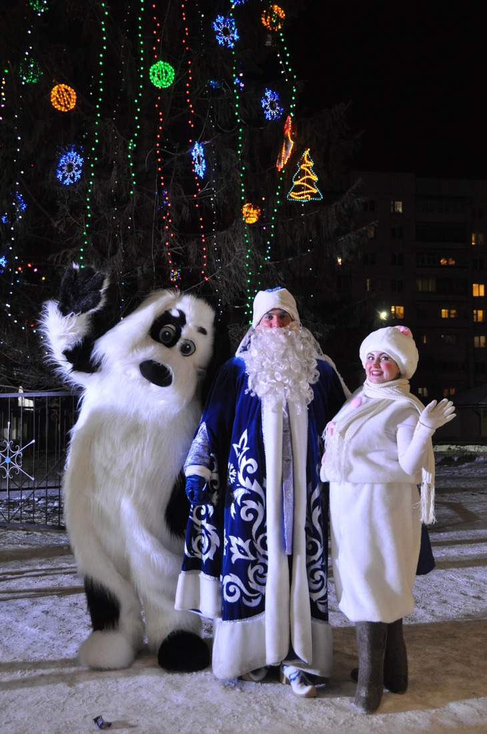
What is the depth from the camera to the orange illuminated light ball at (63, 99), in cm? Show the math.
Edges: (63, 83), (63, 112)
Real span across the line of sight ≈ 33.5 cm
Apparent span = 112 − 83 = 29 px
Focal length ≈ 610 px
Distance from the camera = focal length × real span ÷ apparent span = 610 × 33.5 ÷ 29 = 704.7 cm
